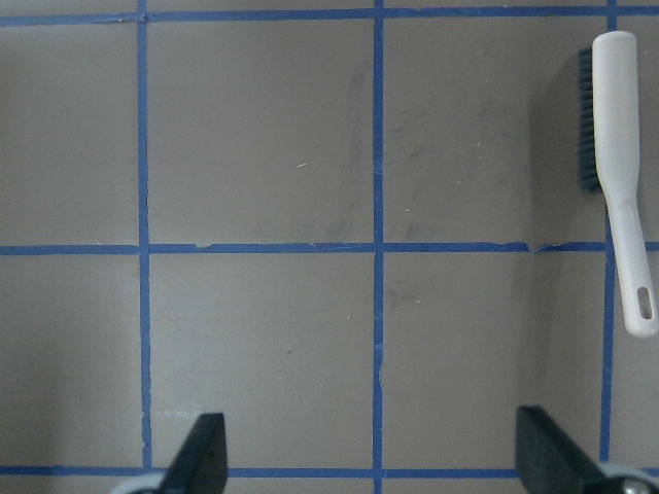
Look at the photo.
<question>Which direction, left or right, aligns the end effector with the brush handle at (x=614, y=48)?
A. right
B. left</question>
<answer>A.</answer>
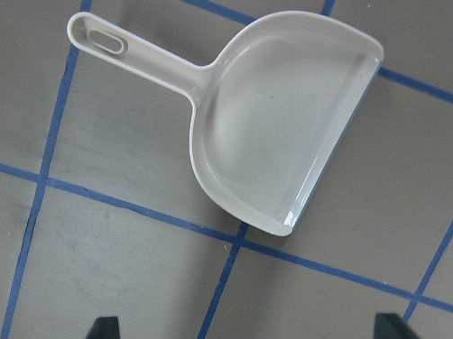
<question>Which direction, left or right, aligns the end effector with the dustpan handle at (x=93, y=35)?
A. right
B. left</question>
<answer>B.</answer>
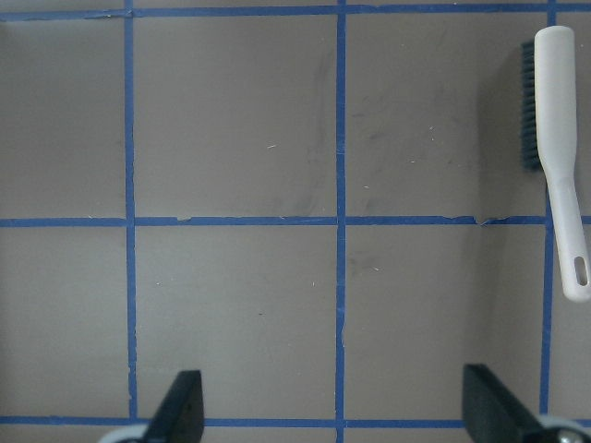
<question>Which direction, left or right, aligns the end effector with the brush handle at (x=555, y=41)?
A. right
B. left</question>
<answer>A.</answer>
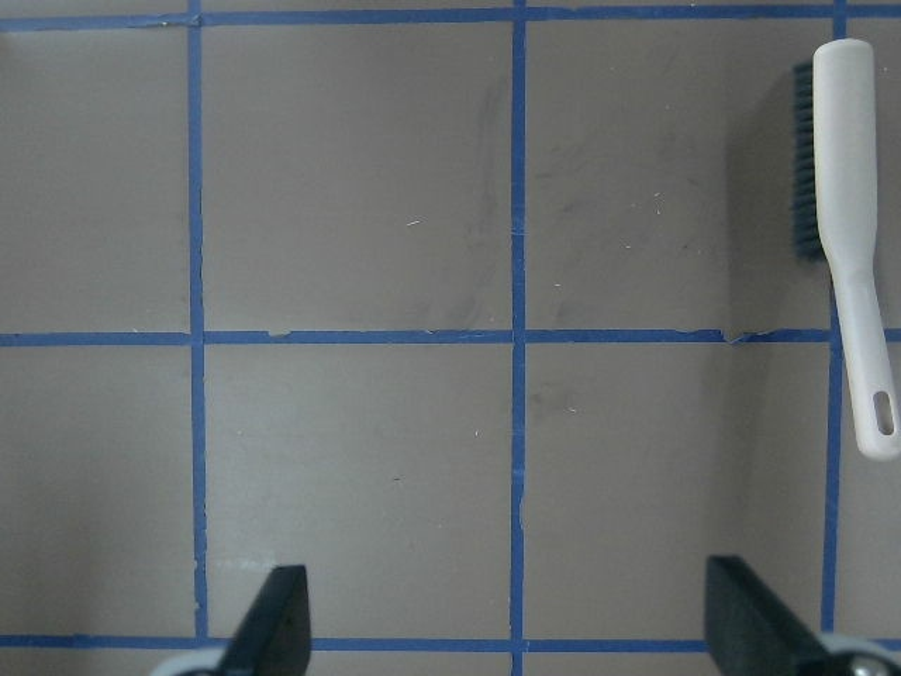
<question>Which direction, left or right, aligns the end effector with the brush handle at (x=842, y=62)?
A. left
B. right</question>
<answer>B.</answer>
